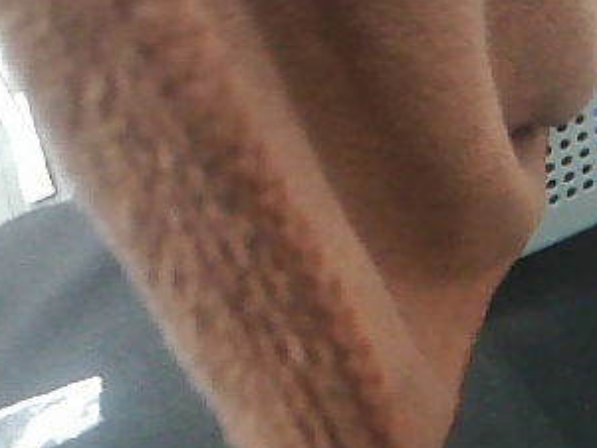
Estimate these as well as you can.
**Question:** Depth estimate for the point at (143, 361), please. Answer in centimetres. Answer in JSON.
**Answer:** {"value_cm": 56.8}

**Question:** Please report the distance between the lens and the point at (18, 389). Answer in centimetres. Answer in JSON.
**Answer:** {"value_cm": 58.4}

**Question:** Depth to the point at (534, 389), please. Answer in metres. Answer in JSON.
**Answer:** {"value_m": 0.459}

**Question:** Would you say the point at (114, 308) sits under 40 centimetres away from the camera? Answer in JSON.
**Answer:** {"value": false}

